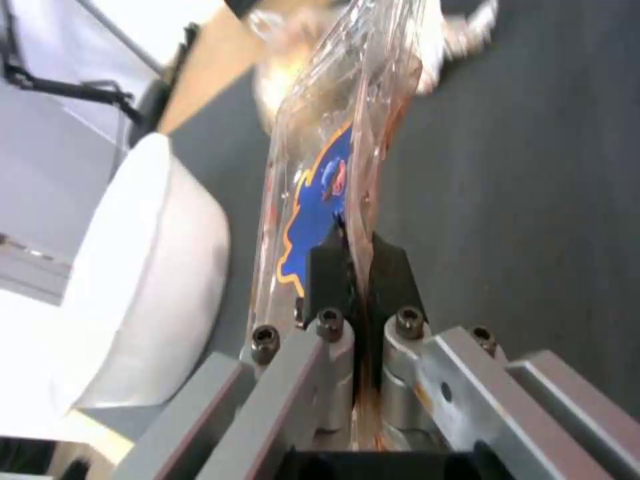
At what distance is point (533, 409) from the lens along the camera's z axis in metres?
0.062

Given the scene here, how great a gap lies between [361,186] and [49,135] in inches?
50.61

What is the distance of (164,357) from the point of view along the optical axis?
0.297 metres

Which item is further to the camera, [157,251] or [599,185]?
[157,251]

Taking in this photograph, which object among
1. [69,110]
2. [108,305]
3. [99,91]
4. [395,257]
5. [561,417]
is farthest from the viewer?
[69,110]

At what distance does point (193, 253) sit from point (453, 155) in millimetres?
235

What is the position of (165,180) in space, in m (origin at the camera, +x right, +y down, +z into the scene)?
(-0.140, -0.040, 0.290)

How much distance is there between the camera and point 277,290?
151 mm

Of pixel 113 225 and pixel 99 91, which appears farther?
pixel 99 91

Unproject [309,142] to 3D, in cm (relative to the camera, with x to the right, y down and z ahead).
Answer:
(-0.6, -3.5, 15.5)

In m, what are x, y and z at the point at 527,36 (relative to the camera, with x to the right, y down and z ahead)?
(0.135, -0.100, 0.209)

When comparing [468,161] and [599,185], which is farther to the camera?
[468,161]

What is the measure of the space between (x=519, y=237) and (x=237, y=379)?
6.41 inches

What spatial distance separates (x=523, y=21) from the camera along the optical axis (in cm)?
21.5

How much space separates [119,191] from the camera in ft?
1.333

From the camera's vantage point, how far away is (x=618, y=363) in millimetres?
135

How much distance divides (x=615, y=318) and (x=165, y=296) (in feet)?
0.983

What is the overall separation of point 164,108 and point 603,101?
800mm

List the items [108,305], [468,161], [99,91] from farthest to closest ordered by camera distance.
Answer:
[99,91], [108,305], [468,161]

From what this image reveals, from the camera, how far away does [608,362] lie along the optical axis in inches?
5.41

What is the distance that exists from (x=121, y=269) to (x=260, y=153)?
219 mm

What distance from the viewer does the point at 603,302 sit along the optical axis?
0.474 feet

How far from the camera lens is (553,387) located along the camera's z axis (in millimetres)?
67
